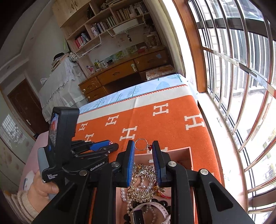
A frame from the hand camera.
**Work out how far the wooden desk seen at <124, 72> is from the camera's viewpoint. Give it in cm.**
106.2 centimeters

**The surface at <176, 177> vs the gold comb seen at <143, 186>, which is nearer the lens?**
the surface at <176, 177>

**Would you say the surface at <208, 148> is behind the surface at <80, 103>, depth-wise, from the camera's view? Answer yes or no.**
no

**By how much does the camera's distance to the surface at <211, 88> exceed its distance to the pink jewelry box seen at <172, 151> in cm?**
55.2 centimeters

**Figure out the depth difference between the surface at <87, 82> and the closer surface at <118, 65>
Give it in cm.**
16.0 centimeters

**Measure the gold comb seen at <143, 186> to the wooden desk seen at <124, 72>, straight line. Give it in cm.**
111.2 centimeters

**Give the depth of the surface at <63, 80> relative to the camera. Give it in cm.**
117.6 centimeters

